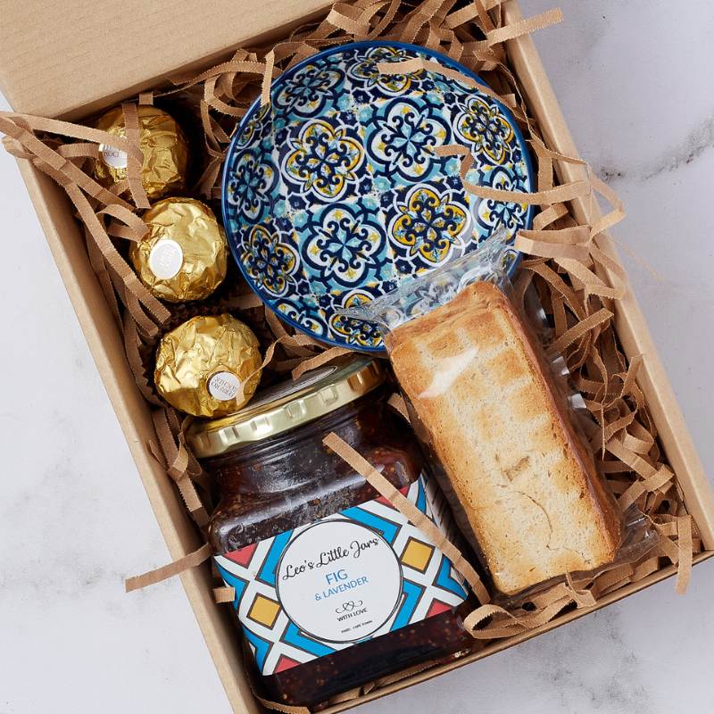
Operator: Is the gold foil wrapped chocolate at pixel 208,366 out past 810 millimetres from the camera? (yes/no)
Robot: no
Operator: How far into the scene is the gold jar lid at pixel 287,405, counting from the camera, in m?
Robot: 0.353 metres
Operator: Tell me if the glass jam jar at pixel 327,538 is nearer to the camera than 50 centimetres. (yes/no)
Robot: yes
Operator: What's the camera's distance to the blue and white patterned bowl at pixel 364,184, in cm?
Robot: 38.7 centimetres
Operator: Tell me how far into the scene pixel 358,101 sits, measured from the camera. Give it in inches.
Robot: 15.2 inches
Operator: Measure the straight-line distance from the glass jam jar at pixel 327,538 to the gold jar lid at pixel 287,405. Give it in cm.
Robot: 4.1 centimetres
